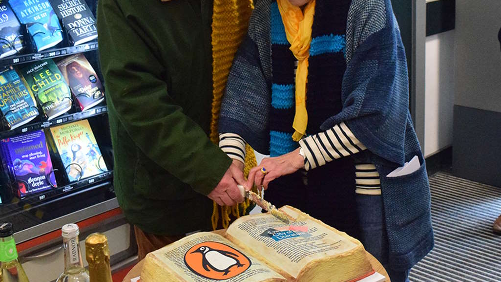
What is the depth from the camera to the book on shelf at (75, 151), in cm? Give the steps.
Edges: (67, 123), (89, 178)
True size parallel to the image plane ≈ 25.9 cm
Size in the image = sqrt((89 - 67)^2 + (178 - 123)^2) = 59 px
Focal length ≈ 600 px
Depth = focal length * true size / size in the image = 600 * 25.9 / 59 = 263.4 cm
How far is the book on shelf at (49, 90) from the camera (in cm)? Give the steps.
Edges: (34, 62), (62, 115)
True size parallel to the image plane ≈ 25.2 cm
Size in the image = sqrt((62 - 34)^2 + (115 - 62)^2) = 60 px
Depth = focal length * true size / size in the image = 600 * 25.2 / 60 = 252.0 cm
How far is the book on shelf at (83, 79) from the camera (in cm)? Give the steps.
Edges: (70, 56), (95, 106)
True size parallel to the image plane ≈ 24.5 cm
Size in the image = sqrt((95 - 70)^2 + (106 - 56)^2) = 56 px
Depth = focal length * true size / size in the image = 600 * 24.5 / 56 = 262.5 cm
